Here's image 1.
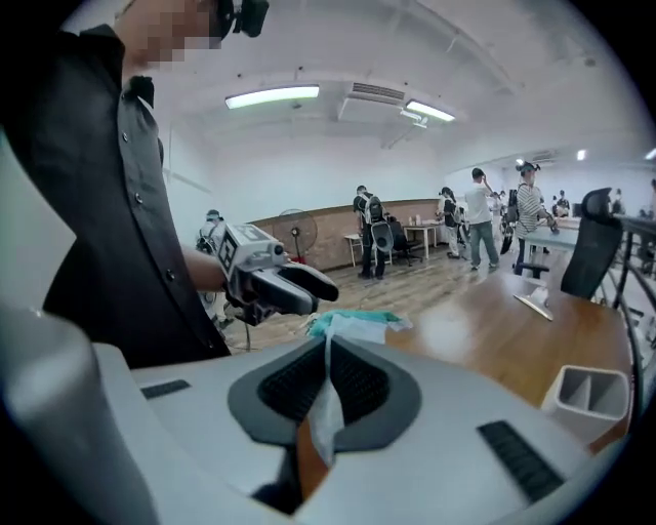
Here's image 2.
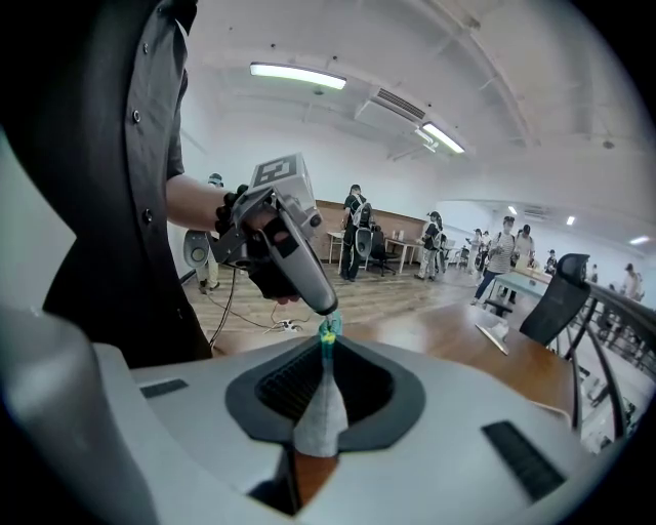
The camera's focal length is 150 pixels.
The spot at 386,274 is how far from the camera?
roughly 3.23 m

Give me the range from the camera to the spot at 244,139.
roughly 2.27 m

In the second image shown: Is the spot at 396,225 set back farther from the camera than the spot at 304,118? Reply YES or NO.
YES

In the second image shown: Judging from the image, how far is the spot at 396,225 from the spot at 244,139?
roughly 3.92 m

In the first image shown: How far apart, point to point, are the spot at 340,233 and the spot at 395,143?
roughly 2.47 m

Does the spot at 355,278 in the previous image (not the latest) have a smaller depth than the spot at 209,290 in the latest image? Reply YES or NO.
NO

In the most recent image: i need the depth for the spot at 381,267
roughly 3.35 m

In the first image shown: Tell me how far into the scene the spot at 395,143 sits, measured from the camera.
roughly 2.86 m

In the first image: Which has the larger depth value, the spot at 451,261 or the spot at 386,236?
the spot at 451,261

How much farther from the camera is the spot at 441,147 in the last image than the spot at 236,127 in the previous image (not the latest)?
0.50 m

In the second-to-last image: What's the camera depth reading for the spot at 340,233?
roughly 3.39 m

